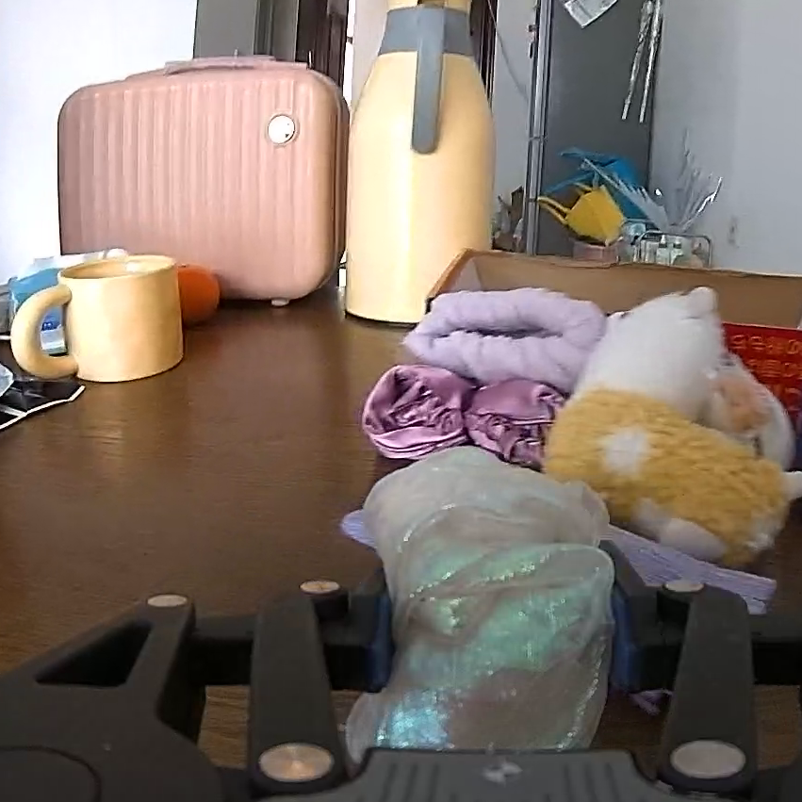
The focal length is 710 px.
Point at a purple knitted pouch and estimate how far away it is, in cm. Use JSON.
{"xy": [497, 334], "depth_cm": 36.6}
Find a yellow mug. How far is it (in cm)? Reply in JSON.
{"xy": [120, 303], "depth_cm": 44.1}
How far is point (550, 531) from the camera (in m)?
0.125
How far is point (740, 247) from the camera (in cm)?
197.1
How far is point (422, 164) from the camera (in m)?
0.589
